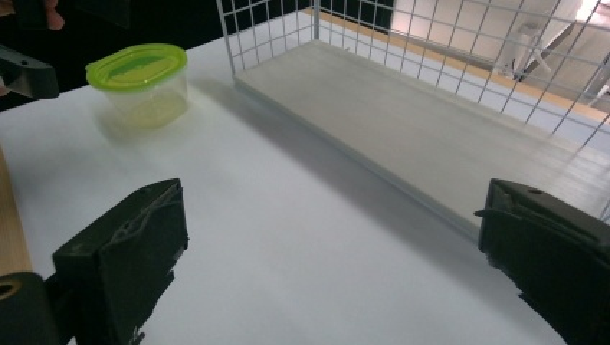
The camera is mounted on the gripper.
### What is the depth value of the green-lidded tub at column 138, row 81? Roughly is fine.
about 0.32 meters

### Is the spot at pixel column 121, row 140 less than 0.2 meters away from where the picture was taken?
no

